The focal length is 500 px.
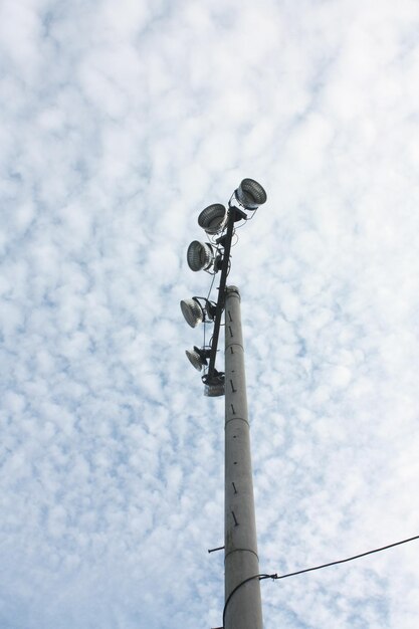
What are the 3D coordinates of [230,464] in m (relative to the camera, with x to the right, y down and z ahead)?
(0.26, 1.88, 6.23)

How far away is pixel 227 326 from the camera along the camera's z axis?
854 centimetres

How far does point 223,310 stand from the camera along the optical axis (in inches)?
386

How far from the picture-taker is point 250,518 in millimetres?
5645

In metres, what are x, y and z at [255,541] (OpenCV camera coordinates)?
(0.51, 2.52, 5.52)

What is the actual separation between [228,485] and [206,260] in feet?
15.6

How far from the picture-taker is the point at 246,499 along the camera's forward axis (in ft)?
19.0

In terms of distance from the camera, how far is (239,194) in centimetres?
930

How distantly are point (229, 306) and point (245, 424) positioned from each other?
2.74 meters

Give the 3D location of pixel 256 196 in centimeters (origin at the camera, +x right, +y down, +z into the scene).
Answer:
(89, -221, 931)

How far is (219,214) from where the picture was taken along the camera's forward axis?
945cm

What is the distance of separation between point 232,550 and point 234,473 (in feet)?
3.04

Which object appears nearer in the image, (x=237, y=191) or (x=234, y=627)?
(x=234, y=627)

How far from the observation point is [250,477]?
6.13 m

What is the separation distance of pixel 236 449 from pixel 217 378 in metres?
3.32

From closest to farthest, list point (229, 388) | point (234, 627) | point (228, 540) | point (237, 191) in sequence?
1. point (234, 627)
2. point (228, 540)
3. point (229, 388)
4. point (237, 191)

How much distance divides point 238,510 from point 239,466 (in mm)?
612

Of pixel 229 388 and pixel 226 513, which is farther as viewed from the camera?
pixel 229 388

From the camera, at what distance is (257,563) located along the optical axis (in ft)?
17.5

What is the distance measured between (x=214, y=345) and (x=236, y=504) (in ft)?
13.8

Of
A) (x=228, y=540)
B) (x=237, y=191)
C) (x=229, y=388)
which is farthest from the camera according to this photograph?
(x=237, y=191)

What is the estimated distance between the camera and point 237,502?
226 inches

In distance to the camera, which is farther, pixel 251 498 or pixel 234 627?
pixel 251 498
